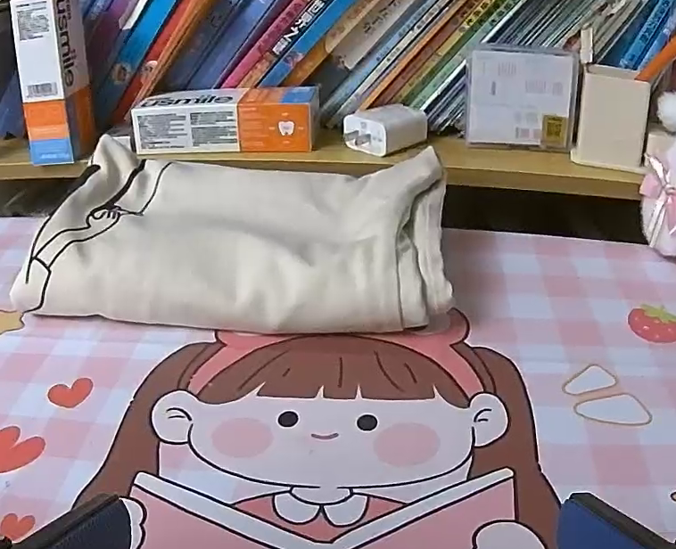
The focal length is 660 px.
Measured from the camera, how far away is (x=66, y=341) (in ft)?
1.168

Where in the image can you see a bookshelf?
(274, 162)

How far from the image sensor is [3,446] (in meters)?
0.281

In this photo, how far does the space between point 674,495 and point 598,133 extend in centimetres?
29.9

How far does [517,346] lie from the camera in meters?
0.342

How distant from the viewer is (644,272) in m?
0.411

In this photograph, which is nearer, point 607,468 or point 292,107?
point 607,468

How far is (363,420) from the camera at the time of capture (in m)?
0.296

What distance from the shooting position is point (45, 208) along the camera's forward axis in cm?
57.6

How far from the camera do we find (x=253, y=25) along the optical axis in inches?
19.90

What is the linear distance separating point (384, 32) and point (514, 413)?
0.334 metres

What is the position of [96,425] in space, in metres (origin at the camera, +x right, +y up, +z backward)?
(-0.115, -0.070, -0.295)

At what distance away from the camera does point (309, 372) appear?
327mm

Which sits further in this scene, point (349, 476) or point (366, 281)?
point (366, 281)

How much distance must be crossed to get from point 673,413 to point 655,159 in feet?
0.658

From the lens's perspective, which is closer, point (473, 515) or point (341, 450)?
point (473, 515)

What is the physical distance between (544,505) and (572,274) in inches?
7.79

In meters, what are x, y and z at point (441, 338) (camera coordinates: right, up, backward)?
(0.055, -0.034, -0.350)
